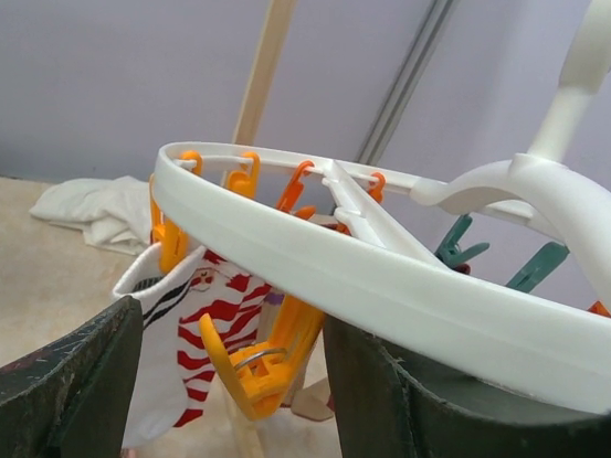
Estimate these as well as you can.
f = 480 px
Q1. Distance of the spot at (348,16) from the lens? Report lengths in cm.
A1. 79 centimeters

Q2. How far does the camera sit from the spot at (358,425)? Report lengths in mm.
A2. 107 millimeters

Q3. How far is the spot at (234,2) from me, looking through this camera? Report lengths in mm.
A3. 737 millimeters

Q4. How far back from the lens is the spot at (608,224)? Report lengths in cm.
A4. 16 centimeters

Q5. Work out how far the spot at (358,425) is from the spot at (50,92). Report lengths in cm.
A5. 83 centimeters

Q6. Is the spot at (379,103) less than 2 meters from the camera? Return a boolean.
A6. true

